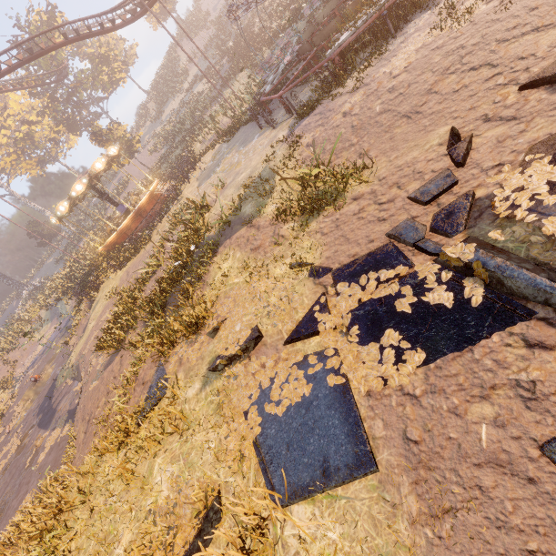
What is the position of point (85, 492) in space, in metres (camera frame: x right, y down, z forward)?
(-3.41, 3.81, 5.11)

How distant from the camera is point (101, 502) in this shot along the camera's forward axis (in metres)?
4.89

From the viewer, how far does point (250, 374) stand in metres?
4.84

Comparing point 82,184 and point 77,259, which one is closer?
point 82,184

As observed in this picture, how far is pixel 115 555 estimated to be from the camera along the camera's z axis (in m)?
4.09

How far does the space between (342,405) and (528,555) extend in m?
1.80

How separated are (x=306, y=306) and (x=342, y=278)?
0.80 m

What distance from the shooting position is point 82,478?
5631 millimetres

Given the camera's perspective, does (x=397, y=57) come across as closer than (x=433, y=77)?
No

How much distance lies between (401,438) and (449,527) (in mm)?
715

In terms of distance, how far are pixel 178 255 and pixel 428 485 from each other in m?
9.45

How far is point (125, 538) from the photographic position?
4214 millimetres

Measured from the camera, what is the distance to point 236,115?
893 inches

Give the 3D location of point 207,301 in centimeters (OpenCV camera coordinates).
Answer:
(-159, 54, 658)

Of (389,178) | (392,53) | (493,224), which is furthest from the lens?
(392,53)

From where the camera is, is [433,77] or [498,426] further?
[433,77]

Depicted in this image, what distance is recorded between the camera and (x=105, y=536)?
4.29 metres

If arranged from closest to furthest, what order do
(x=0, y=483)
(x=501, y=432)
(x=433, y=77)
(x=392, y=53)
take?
(x=501, y=432) < (x=433, y=77) < (x=392, y=53) < (x=0, y=483)

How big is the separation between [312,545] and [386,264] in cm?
340

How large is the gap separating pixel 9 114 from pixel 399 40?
63.1 m

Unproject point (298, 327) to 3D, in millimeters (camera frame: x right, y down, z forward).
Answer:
(323, 799, 4708)

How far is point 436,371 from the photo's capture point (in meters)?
3.03

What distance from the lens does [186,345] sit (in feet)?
21.4
